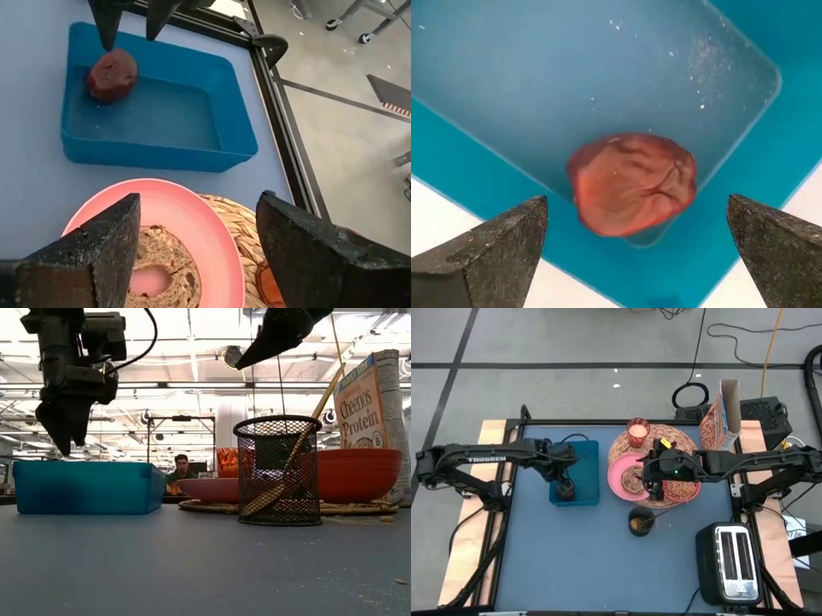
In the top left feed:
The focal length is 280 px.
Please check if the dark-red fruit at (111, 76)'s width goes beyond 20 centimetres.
Nope.
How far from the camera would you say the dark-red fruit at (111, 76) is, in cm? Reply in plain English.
Seen from the camera, the dark-red fruit at (111, 76) lies at a depth of 35.9 centimetres.
